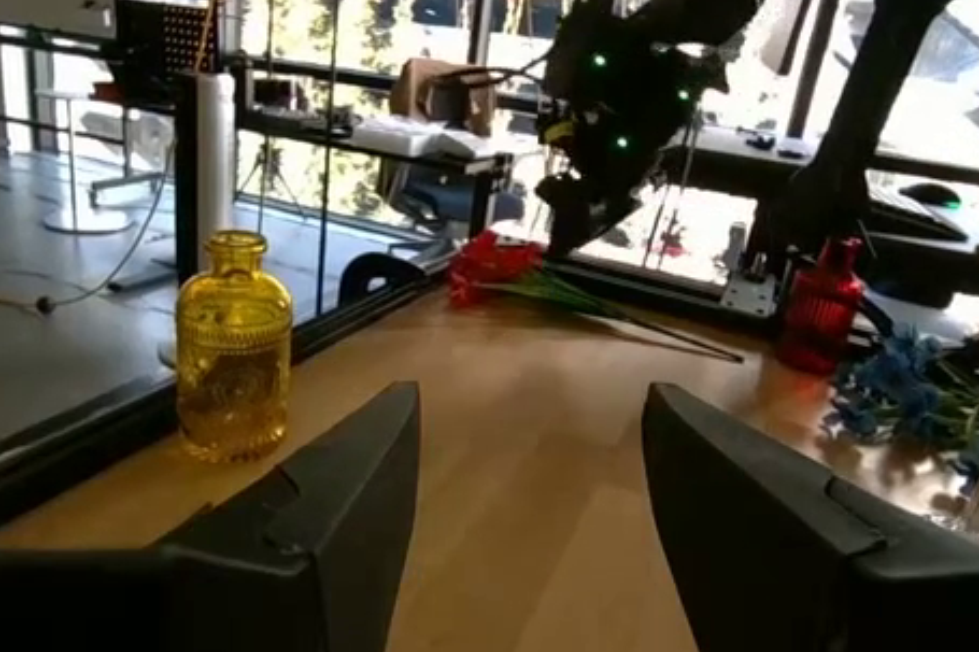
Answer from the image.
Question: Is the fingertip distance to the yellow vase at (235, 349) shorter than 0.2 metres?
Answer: no

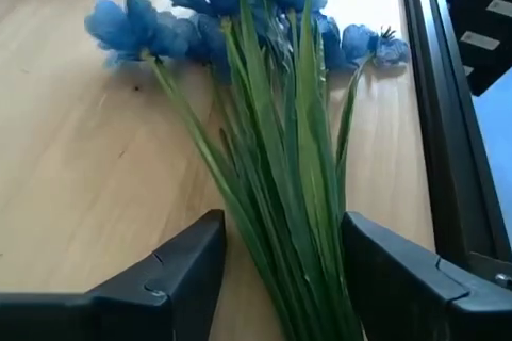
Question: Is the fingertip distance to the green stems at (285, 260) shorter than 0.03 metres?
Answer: yes

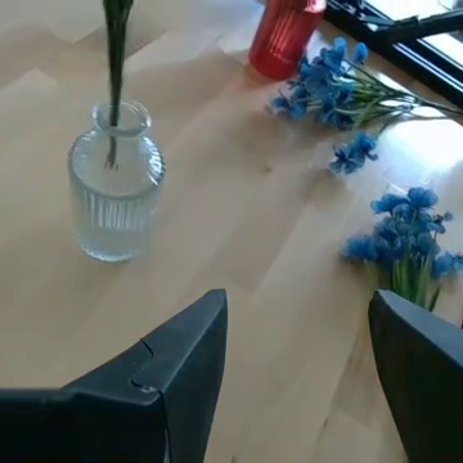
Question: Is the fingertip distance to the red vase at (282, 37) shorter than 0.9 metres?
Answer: yes

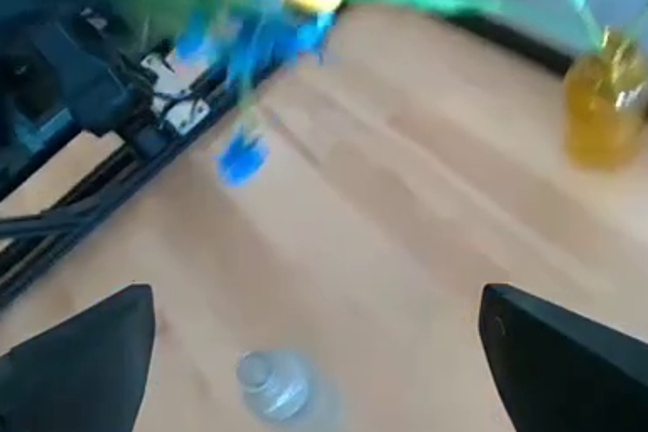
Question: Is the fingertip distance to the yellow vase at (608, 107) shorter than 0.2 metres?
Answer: no

